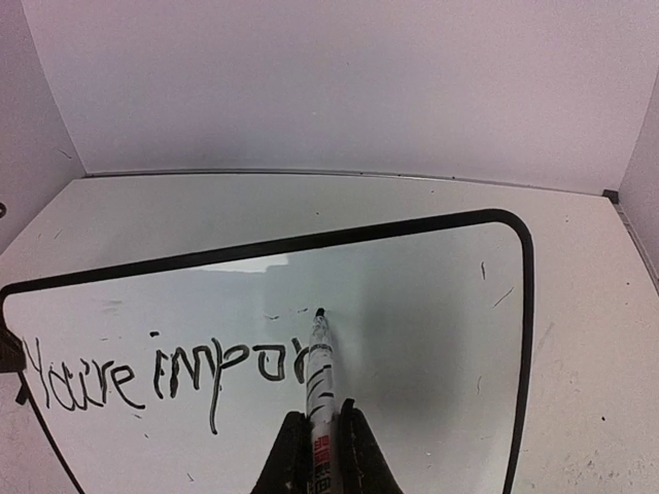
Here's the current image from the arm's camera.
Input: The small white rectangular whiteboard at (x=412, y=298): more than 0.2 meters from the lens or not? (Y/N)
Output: N
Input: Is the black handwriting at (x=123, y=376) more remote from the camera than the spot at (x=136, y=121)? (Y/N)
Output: N
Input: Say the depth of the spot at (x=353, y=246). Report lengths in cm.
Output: Its depth is about 14.5 centimeters.
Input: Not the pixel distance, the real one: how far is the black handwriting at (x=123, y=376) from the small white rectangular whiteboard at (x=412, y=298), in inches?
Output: Close to 5.9 inches.
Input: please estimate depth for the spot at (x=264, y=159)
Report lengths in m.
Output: The spot at (x=264, y=159) sits about 0.632 meters away.
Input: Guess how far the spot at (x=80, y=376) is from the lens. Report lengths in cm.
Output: That's 15.7 centimeters.
